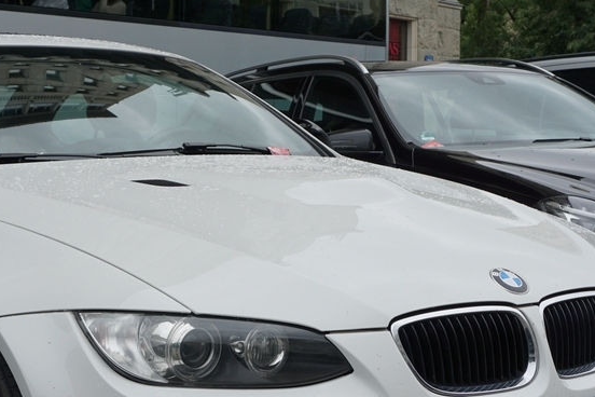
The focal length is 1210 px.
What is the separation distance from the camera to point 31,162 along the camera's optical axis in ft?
11.8

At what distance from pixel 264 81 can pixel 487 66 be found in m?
1.35

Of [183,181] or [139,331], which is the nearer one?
[139,331]

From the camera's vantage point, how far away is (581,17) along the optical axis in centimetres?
4325

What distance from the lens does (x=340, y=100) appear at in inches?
269

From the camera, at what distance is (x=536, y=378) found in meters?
2.73

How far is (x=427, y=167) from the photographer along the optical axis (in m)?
6.07

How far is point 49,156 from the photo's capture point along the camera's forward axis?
3.65 metres

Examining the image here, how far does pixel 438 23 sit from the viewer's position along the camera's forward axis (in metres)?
34.5

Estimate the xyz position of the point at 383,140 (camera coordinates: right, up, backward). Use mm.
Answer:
(446, 300, -6376)

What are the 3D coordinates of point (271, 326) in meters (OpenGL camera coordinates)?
(-0.05, -0.26, -2.49)

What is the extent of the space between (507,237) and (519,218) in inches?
12.5

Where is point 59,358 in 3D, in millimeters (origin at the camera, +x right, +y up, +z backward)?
(-495, -333, -2498)

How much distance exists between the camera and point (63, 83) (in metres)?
4.01

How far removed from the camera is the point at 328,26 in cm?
1588

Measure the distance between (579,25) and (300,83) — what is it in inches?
1476

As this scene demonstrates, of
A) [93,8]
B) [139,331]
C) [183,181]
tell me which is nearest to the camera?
[139,331]

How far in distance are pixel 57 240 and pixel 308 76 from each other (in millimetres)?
4492

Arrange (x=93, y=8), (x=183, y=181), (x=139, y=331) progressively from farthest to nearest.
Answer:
(x=93, y=8) → (x=183, y=181) → (x=139, y=331)

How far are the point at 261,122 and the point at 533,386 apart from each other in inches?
76.5

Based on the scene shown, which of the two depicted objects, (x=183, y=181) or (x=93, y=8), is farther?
(x=93, y=8)

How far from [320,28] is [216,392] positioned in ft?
44.5
